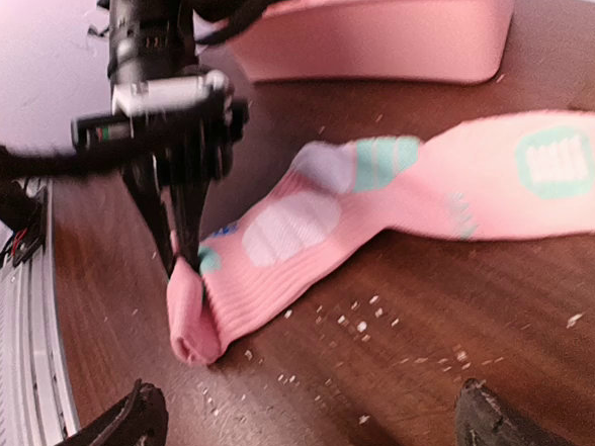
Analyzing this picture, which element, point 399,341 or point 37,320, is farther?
point 37,320

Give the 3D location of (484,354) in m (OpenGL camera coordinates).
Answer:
(0.080, -0.056, -0.124)

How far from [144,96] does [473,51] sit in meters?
0.231

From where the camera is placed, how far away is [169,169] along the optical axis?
10.3 centimetres

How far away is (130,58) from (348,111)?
0.585ft

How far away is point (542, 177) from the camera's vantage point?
145 millimetres

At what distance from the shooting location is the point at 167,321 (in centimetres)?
20.6

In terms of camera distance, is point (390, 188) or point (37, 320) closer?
point (390, 188)

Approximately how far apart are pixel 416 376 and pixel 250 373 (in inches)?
3.22

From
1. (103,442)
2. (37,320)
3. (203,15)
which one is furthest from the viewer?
(37,320)

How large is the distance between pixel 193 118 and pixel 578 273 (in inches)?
6.90

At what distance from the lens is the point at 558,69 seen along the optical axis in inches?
8.45

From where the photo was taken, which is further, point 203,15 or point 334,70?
point 334,70

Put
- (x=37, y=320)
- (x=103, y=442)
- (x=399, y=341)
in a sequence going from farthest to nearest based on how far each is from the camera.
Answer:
(x=37, y=320) → (x=399, y=341) → (x=103, y=442)

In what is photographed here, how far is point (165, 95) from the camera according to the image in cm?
10.8

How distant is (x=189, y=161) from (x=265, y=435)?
124 millimetres

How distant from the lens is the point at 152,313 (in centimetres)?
21.6

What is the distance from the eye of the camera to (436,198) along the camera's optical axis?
0.174 meters

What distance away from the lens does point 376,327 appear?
153mm

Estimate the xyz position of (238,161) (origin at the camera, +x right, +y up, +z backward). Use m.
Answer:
(-0.051, 0.054, -0.292)

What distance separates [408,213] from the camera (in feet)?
0.576

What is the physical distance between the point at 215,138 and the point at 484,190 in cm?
13.7

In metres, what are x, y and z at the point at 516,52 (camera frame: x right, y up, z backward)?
(0.206, 0.162, -0.251)
